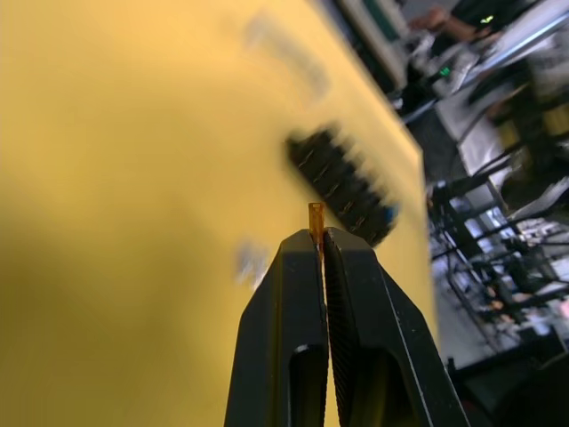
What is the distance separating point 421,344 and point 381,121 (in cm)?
48.8

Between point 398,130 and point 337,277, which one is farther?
point 398,130

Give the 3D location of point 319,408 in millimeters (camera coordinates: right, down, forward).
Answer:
(7, 36, 62)

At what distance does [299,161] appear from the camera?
236 millimetres

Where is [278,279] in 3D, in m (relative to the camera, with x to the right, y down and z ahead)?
(0.000, 0.014, 0.068)

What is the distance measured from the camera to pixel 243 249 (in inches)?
6.70

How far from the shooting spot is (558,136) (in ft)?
0.720

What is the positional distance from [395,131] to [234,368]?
1.751 feet

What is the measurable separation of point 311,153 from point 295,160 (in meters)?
0.012

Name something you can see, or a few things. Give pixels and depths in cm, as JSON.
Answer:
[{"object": "tan fuse", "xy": [316, 216], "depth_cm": 9.7}]

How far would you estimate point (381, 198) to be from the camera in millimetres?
256

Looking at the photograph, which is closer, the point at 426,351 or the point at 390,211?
the point at 426,351

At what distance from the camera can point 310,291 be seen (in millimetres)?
65

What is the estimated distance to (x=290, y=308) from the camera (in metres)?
0.062

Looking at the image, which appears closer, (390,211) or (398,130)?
(390,211)

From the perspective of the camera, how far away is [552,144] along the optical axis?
221 mm

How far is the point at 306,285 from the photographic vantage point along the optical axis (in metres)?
0.067
